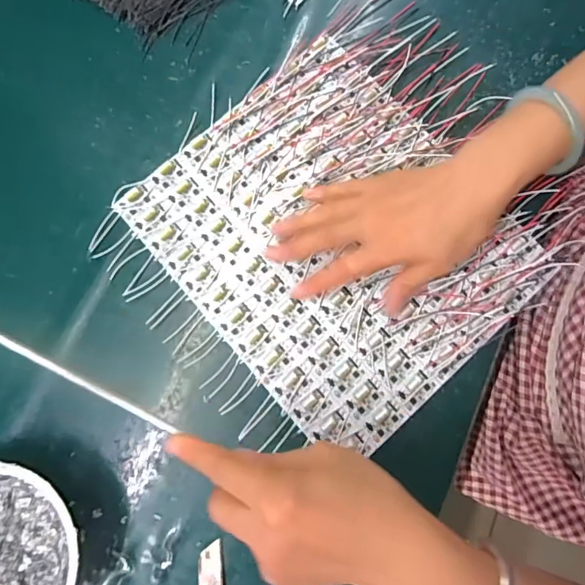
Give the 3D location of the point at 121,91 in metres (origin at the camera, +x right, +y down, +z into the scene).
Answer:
(-0.149, -0.180, 0.395)

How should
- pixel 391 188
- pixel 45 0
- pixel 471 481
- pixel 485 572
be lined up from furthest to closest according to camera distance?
pixel 471 481, pixel 45 0, pixel 391 188, pixel 485 572

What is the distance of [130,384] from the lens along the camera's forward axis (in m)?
0.378

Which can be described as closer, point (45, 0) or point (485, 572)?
point (485, 572)

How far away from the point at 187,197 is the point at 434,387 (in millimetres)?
256

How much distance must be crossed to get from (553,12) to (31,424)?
56.7 cm

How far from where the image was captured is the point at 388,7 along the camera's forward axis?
0.375 meters

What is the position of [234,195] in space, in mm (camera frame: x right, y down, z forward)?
(-47, -84, 380)

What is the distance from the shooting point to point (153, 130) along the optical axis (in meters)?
0.392

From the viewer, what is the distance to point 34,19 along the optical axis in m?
0.403

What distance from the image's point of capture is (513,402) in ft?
1.381

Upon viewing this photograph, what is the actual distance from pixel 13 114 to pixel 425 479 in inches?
18.08

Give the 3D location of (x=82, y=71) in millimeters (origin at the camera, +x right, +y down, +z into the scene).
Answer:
(-185, -199, 399)

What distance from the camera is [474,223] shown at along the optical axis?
308 millimetres

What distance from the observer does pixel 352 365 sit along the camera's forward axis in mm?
364

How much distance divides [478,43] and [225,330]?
13.19 inches

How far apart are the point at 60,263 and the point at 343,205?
0.778 feet

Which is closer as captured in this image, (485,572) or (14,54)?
(485,572)

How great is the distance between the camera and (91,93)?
39.7 centimetres

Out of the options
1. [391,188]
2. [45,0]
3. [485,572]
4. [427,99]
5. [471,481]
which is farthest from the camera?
[471,481]

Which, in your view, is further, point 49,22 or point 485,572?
point 49,22

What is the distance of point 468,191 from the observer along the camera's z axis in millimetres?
307

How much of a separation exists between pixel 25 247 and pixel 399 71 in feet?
1.155
